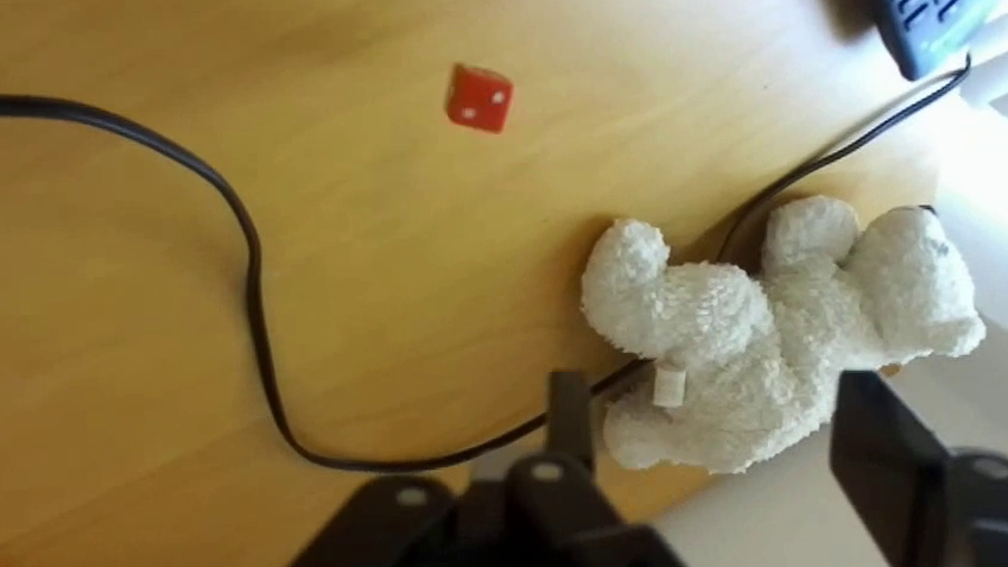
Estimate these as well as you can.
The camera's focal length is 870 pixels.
<question>teleop here, will the red die fit between the pads at 40 mm open?
Options: No | Yes</question>
<answer>Yes</answer>
<question>Which is at a greater distance from the camera, the white plush bear or the red die?
Options: the white plush bear | the red die</question>
<answer>the white plush bear</answer>
